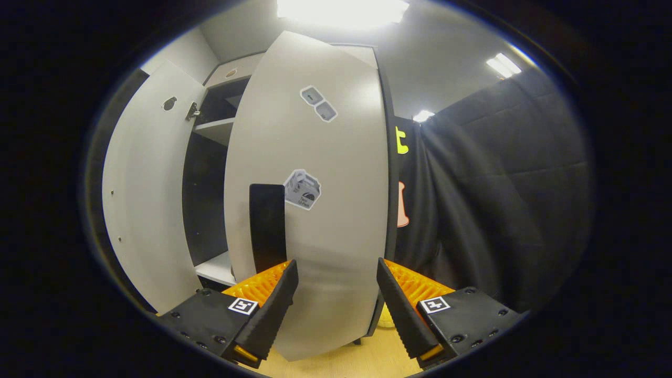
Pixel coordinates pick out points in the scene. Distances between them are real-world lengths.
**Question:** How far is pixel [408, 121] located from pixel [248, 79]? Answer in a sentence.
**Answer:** It's about 139.4 centimeters.

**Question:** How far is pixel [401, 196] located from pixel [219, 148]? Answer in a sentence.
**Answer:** It's about 103.7 centimeters.

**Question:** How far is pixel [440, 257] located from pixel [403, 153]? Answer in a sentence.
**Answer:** It's about 87.4 centimeters.

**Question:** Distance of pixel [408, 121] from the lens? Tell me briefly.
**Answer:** Maybe 131.0 centimeters.

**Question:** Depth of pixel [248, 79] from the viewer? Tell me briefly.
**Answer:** Close to 31.6 centimeters.

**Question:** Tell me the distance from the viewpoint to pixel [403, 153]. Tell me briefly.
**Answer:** About 113.7 centimeters from the camera.

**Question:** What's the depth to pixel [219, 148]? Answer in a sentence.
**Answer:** It's roughly 43.7 centimeters from the lens.

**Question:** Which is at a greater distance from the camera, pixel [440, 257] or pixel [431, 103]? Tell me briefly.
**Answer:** Looks like pixel [431, 103].

